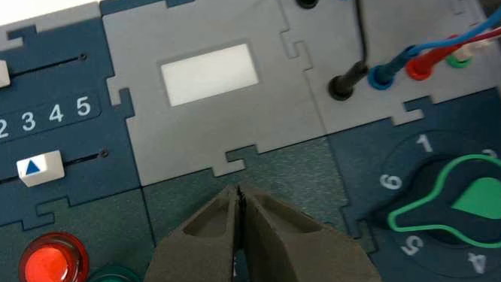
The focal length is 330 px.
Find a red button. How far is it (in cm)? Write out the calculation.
Pixel: (53, 263)
Edge pixels: (19, 267), (88, 267)
Span in the image = 88 - 19 = 69 px
Physical span: about 3.1 cm
Depth = focal length * physical span / span in the image = 330 * 3.1 / 69 = 14.8 cm
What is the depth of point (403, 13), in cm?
18.2
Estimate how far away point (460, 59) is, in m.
0.17
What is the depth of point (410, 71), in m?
0.17
